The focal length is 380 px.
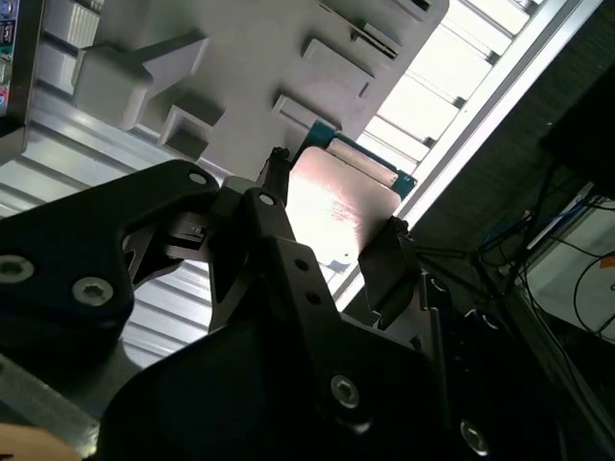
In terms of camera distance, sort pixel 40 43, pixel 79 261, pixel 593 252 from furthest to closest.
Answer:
pixel 593 252 → pixel 40 43 → pixel 79 261

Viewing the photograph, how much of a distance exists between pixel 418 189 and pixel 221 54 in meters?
0.208

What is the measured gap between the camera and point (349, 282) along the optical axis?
16.56 inches

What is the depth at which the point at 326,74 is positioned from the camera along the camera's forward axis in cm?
29.8

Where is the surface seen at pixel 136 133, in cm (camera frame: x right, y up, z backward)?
(-15.0, 8.4, -33.7)

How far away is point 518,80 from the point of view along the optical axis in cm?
30.3

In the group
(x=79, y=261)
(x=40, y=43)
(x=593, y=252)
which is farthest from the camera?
(x=593, y=252)

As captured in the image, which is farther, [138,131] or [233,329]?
[138,131]

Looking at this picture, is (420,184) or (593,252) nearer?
(420,184)

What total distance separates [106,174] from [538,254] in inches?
51.92

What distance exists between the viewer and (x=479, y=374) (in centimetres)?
8.3

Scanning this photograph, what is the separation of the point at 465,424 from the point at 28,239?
3.29 inches

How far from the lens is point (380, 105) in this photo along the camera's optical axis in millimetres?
312

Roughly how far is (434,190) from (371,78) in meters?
0.126

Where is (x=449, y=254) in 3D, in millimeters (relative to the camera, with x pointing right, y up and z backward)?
(497, -92, -1320)

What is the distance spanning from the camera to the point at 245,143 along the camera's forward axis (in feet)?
1.092

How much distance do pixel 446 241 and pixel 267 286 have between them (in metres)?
1.396

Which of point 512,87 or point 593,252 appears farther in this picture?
point 593,252

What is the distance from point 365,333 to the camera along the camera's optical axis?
0.279 feet

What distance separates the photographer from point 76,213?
0.076m

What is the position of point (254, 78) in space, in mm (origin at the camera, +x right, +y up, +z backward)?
(-41, 120, -303)

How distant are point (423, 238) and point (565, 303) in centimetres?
56.2

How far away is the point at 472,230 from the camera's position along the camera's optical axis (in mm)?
1354
